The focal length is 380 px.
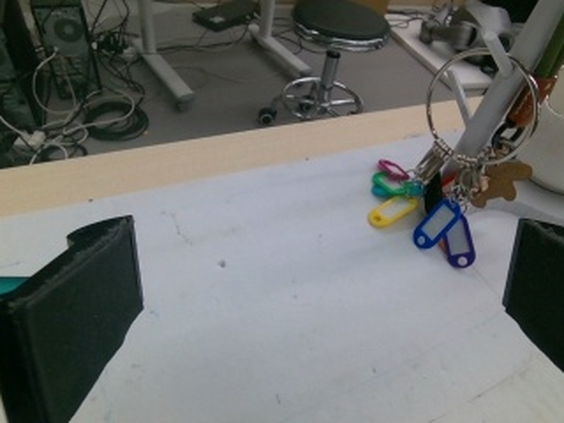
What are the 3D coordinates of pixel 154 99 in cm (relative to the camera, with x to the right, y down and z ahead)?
(-50.9, -44.6, 152.4)

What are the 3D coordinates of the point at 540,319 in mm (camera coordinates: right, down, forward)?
(57, 24, 83)

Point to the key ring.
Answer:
(480,101)

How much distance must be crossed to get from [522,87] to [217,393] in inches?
11.12

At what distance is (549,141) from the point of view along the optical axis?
0.335 meters

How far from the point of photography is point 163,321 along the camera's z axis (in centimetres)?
24.9

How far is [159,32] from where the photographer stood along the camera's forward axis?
6.324ft

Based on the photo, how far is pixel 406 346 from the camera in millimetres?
260

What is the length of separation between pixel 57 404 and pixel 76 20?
155.7 cm

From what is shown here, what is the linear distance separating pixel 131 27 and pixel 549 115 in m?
1.926

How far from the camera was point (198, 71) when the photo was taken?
67.55 inches

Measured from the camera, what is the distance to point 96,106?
142.5 cm

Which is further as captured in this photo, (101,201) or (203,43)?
(203,43)

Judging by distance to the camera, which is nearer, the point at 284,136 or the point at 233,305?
the point at 233,305

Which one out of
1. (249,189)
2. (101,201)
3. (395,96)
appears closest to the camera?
(101,201)

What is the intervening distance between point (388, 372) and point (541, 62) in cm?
22.4

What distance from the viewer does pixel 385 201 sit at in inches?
13.92

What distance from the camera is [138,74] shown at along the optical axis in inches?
64.10
